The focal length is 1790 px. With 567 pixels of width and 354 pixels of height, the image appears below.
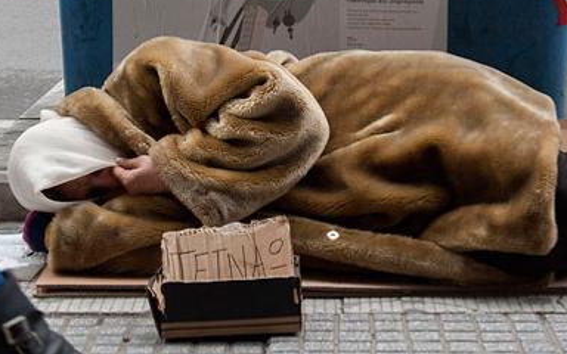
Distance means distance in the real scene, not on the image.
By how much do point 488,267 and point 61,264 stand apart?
3.01 feet

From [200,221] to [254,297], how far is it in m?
0.41

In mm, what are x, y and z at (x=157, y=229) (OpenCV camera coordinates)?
(-269, 112, 3824)

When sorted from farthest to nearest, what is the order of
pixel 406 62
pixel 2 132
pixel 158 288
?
pixel 2 132 → pixel 406 62 → pixel 158 288

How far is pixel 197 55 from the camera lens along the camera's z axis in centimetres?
392

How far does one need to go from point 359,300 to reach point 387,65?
0.60 metres

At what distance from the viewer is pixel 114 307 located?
147 inches

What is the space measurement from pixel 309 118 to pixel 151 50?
0.41 m

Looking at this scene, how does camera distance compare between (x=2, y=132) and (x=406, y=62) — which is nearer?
(x=406, y=62)

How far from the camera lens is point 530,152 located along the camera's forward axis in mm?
3790

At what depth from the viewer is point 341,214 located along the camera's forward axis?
12.8 ft

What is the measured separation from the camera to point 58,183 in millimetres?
3863

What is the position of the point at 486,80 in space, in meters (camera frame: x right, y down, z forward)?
(0.45, -0.21, 3.98)

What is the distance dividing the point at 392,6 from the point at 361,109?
0.67 metres

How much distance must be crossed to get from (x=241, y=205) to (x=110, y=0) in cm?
109

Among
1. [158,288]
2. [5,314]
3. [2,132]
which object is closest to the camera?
[5,314]

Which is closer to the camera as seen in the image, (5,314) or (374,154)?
(5,314)

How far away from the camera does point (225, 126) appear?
12.4 feet

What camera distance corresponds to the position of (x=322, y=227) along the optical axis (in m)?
3.86

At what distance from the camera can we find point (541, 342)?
3.46 m

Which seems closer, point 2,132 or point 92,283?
point 92,283

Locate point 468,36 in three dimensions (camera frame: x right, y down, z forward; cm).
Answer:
(48, -36, 465)

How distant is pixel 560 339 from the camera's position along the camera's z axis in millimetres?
3482
